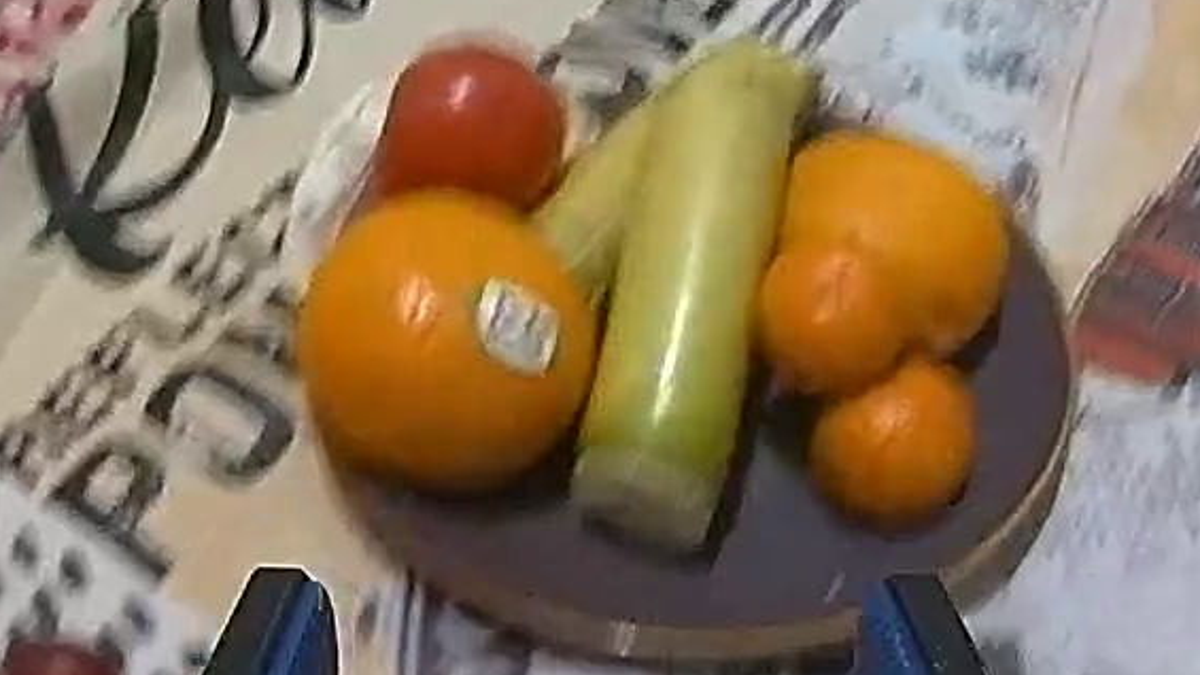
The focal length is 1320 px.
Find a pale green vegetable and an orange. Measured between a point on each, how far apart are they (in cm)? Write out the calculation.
Pale green vegetable: at (678, 344), depth ≈ 28.7 cm
Orange: at (440, 334), depth ≈ 27.2 cm
Difference in the image plane ≈ 5.0 cm
Depth difference = 28.7 − 27.2 = 1.5 cm
Straight-line distance = √(difference in the image plane² + depth difference²) = √(5.0² + 1.5²) = 5.2 cm
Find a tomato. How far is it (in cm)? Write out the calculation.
Pixel: (476, 124)
Edge pixels: (388, 115), (563, 132)
Span in the image = √((563 − 388)² + (132 − 115)²) = 176 px
Actual span ≈ 4.4 cm
Depth = focal length × actual span / span in the image = 1320 × 4.4 / 176 = 33.0 cm
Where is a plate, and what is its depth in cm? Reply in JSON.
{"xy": [784, 574], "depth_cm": 28.5}
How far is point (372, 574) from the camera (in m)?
0.293
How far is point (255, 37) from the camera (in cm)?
44.1
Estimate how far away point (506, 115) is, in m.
0.319
